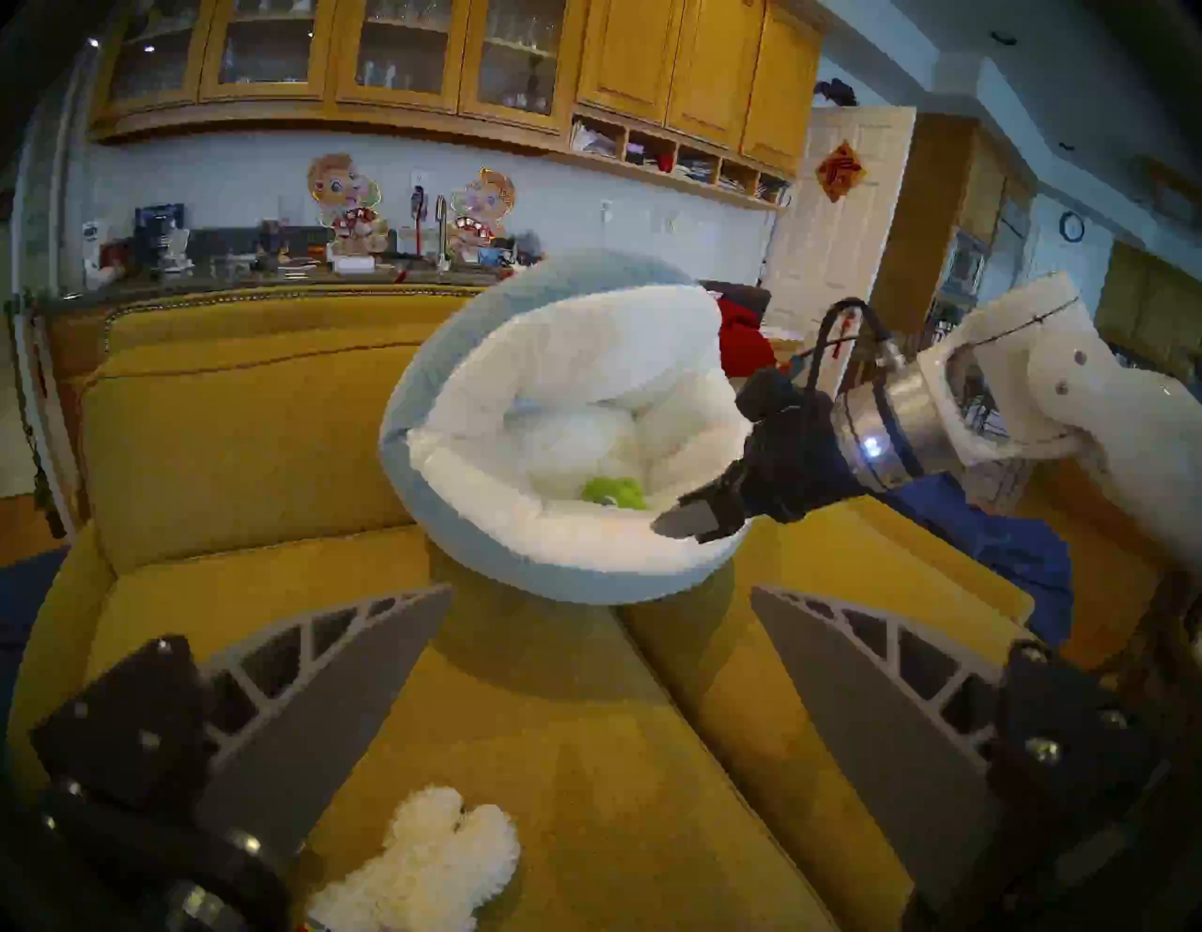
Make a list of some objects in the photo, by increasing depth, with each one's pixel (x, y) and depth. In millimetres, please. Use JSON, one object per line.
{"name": "white plush toy", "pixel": [440, 861], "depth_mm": 232}
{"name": "yellow sofa", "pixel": [658, 765], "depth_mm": 372}
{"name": "blue cloth", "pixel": [565, 276], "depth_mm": 408}
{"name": "green toy", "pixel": [626, 493], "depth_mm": 523}
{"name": "blue white pet bed", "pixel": [538, 437], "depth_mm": 590}
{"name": "red cloth", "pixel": [744, 350], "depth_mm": 921}
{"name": "wooden cabinet", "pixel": [402, 52], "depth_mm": 1283}
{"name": "wooden cabinet", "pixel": [521, 59], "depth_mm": 1472}
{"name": "wooden cabinet", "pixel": [630, 46], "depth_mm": 1550}
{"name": "cartoon baby cutout", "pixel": [347, 200], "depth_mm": 1621}
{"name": "wooden cabinet", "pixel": [716, 54], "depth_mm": 1707}
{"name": "wooden cabinet", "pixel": [789, 52], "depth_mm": 1835}
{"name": "blue cloth", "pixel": [1028, 554], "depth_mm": 1960}
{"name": "white door", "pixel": [821, 252], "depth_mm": 2466}
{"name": "wooden cabinet", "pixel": [981, 202], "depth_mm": 2751}

